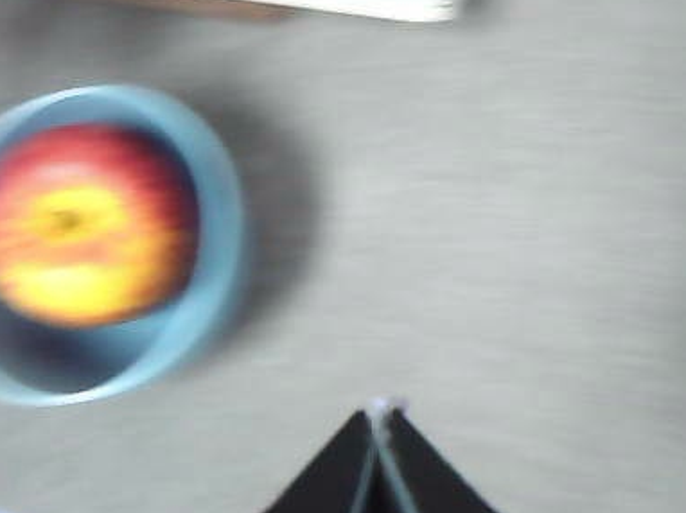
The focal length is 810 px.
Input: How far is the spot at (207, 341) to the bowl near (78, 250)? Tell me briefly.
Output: Around 71 millimeters, point to point.
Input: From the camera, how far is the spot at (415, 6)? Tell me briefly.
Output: Somewhere near 301 millimeters.
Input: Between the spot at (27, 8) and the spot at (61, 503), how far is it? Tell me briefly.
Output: roughly 240 millimeters
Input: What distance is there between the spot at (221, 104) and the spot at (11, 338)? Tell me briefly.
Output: Around 133 millimeters, point to point.
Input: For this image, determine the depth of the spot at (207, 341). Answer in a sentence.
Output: The spot at (207, 341) sits about 340 millimeters away.
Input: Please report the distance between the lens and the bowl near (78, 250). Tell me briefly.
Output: Roughly 293 millimeters from the viewpoint.
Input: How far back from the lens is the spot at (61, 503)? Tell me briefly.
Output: Maybe 340 millimeters.
